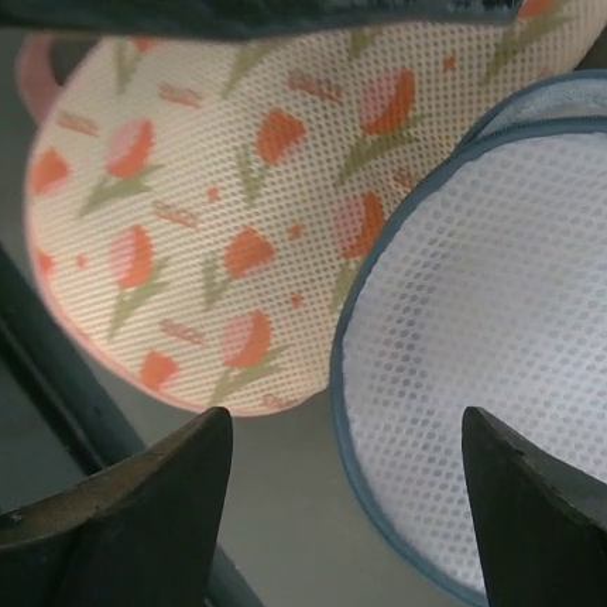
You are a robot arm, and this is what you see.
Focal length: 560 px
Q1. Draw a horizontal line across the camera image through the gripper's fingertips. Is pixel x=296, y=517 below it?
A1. yes

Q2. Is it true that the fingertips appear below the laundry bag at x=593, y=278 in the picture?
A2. yes

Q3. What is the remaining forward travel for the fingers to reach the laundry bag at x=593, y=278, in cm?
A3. 4.2

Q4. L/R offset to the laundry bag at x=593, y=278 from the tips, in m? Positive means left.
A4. -0.075

